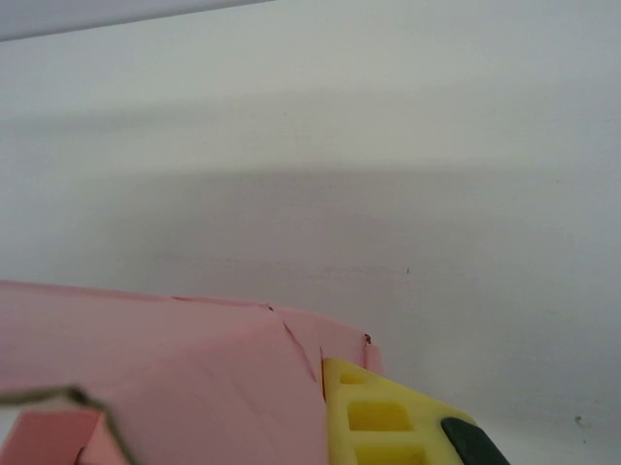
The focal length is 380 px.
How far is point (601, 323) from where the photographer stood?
0.547 feet

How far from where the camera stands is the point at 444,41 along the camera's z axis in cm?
27.0

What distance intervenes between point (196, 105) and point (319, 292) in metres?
0.194

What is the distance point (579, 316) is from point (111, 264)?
26.8 centimetres

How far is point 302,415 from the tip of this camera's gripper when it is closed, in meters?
0.027

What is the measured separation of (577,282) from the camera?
177 millimetres

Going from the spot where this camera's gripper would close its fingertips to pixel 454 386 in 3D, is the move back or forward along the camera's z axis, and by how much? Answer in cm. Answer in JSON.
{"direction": "forward", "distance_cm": 7.6}

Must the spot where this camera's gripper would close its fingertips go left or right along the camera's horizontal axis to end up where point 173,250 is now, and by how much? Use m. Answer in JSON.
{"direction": "left", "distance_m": 0.090}

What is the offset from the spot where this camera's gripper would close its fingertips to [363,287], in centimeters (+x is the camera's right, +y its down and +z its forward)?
(2.6, -0.7, 10.8)

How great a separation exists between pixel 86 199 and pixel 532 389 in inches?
12.13

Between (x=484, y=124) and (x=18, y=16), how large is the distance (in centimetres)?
53.7

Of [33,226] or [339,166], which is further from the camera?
[33,226]

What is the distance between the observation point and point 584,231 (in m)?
0.187

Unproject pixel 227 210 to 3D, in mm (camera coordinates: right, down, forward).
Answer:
(-55, -14, 247)

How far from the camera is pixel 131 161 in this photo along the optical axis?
0.293 m

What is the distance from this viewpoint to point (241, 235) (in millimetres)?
236

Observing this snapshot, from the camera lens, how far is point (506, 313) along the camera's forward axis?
7.01 inches

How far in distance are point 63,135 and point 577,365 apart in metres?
0.402

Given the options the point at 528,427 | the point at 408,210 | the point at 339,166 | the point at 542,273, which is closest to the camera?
the point at 528,427

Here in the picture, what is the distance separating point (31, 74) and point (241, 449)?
486mm

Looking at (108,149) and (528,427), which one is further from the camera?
(108,149)

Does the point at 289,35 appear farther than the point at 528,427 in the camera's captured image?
Yes

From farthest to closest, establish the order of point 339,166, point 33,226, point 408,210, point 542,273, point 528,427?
1. point 33,226
2. point 339,166
3. point 408,210
4. point 542,273
5. point 528,427

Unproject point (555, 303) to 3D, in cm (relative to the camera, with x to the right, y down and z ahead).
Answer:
(11.3, 3.3, 17.5)

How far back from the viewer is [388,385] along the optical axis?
77 millimetres

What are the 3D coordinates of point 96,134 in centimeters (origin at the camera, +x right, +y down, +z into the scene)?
(-18.4, -8.4, 32.0)

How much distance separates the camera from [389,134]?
9.59 inches
